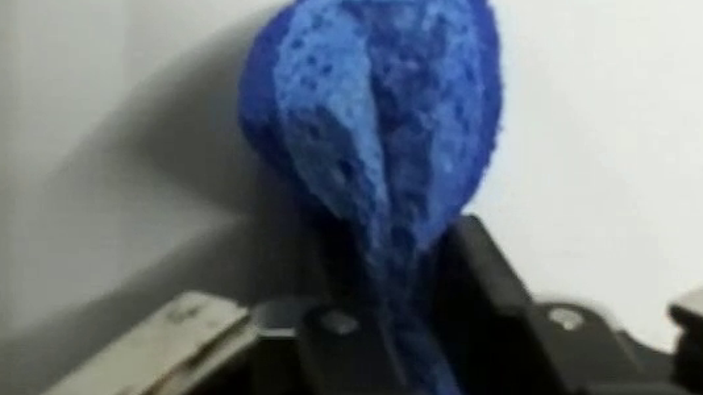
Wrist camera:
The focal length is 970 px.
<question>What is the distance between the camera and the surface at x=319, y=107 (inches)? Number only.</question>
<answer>5.7</answer>
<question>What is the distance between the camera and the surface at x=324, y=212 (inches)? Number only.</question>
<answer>6.3</answer>
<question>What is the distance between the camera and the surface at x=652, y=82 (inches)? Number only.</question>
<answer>7.5</answer>
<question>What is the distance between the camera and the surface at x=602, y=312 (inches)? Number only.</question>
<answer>5.2</answer>
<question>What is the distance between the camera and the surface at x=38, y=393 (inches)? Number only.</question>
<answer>7.4</answer>
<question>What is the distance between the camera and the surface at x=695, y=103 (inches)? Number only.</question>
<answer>7.6</answer>
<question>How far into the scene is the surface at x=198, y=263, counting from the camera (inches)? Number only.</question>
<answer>7.3</answer>
